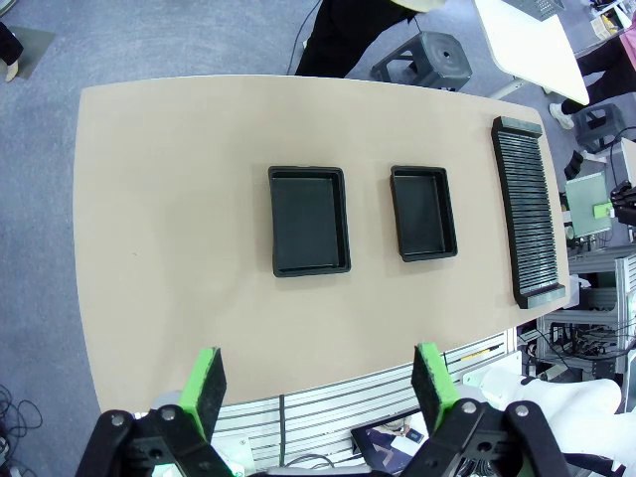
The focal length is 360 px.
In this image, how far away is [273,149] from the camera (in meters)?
0.637

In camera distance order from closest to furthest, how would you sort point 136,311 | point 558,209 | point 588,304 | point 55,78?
1. point 136,311
2. point 558,209
3. point 55,78
4. point 588,304

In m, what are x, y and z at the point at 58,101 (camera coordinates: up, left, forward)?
(0.636, 1.170, 1.216)

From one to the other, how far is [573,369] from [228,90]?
2.612m

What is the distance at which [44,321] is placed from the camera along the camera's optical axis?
115.0 centimetres

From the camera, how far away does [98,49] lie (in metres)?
1.284

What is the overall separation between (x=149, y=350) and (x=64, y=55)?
157.8cm

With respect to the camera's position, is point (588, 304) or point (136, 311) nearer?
point (136, 311)

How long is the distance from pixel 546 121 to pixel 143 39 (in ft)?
8.880

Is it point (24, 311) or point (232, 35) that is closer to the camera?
point (24, 311)

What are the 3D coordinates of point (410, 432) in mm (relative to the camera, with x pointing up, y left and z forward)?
(-459, -225, 766)

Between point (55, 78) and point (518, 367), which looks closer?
point (518, 367)

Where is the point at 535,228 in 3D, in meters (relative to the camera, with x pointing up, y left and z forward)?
(0.040, -0.563, 0.813)

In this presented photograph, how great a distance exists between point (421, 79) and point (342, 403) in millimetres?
1354

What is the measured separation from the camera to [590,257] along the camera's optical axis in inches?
57.40

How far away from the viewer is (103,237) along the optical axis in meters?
0.529

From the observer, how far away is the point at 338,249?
65.2cm

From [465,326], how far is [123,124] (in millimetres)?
806

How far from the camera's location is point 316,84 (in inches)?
26.56

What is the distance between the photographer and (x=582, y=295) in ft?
5.345

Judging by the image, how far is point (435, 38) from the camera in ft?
4.600

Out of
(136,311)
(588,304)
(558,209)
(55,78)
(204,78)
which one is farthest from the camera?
(588,304)

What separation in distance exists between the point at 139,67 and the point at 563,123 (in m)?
2.898
